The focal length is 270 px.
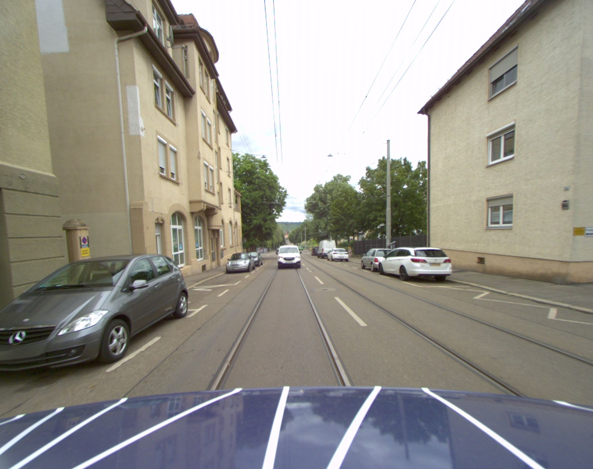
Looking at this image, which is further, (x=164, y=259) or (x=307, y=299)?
(x=164, y=259)

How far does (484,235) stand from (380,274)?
4.85 metres

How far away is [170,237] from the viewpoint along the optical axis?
45.1 ft

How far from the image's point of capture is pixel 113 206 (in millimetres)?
11296

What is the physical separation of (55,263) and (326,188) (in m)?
54.4

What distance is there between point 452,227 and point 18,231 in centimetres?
1729

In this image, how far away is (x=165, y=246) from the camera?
43.5 feet

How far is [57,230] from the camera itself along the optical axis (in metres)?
6.85

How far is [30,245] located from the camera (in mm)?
6056

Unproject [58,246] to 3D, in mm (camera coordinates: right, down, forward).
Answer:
(-6226, 315, 6794)

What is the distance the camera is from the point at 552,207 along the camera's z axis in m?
9.48

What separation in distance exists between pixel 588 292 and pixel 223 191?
24601 mm

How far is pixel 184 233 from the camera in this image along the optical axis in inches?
640

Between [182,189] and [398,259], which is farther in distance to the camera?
[182,189]

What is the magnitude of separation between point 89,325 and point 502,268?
13917mm

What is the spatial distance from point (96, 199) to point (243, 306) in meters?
8.52

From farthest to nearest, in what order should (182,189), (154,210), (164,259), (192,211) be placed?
1. (192,211)
2. (182,189)
3. (164,259)
4. (154,210)

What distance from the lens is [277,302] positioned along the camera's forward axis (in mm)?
8387

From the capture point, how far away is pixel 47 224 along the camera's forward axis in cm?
657

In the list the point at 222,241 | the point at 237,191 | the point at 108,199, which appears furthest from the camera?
the point at 237,191

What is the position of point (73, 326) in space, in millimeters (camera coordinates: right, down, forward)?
(-2970, 1226, 3404)

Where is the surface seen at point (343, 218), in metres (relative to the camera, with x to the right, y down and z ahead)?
(7.58, -2.52, 44.73)

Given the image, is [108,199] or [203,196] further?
[203,196]
